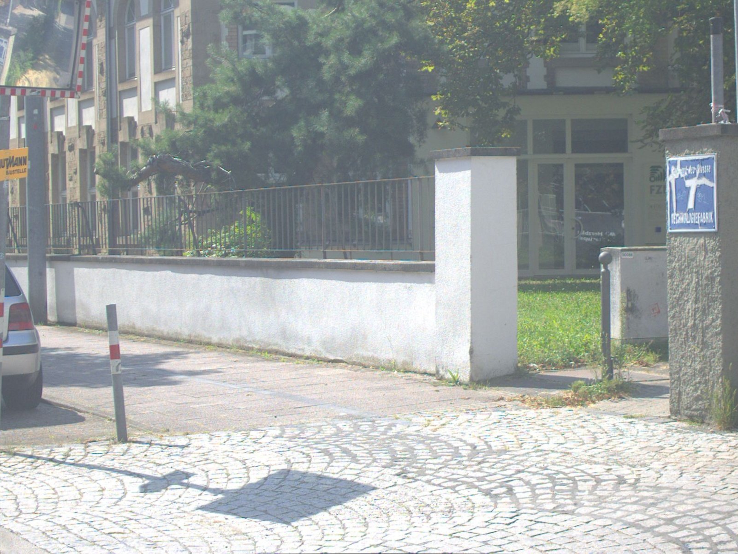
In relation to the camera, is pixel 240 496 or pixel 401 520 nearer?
pixel 401 520

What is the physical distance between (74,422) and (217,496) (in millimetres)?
3398

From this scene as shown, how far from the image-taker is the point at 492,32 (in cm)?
2605

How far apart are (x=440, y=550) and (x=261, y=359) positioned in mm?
8849

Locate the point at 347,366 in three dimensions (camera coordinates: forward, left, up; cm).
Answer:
(1506, 20, -85)

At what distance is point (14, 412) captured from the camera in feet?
42.2

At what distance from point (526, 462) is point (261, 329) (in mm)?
7936

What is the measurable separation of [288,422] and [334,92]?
16453 mm

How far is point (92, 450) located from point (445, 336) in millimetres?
3947

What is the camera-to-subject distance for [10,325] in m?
12.3

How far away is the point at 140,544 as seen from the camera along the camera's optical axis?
772cm

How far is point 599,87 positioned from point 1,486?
1027 inches

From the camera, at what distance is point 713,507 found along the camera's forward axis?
7971mm

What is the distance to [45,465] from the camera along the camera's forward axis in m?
10.1

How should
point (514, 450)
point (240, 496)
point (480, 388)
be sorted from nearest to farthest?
point (240, 496)
point (514, 450)
point (480, 388)

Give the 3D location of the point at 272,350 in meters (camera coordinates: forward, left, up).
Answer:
(16.69, 1.02, -0.77)

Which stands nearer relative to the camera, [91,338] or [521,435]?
[521,435]

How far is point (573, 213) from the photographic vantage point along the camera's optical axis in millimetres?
34308

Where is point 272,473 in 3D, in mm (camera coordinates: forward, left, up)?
(9361, 568, -1157)

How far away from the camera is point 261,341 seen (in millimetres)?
16906

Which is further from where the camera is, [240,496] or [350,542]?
[240,496]

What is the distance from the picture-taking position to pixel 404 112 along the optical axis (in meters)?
26.7

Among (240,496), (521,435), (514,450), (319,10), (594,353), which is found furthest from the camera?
(319,10)
